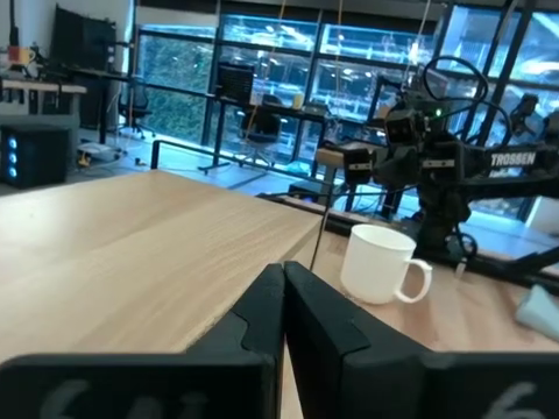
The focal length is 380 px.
Q1. Check: point (x=342, y=130) nearer than 1.6 m to camera?
A1. no

Q2. How far away does point (x=266, y=43) sit from the point where this was shot (m)? Roughly is fine. Leave out the unit.
A2. 4.5

Q3. What is the distance between the camera and point (x=162, y=198) (m)? Roughly is fine. Leave out the unit.
A3. 0.3

Q4. distance camera point (x=554, y=52)
Measure in m. Roughly is fine. Leave out the unit.
A4. 4.2

Q5. Which has more distance from the camera: point (x=13, y=108) or point (x=219, y=28)?
A5. point (x=219, y=28)

Q6. Estimate how far from the lens point (x=458, y=227) is. Measure in m. Roughly is fine. Leave out the unit.
A6. 0.8

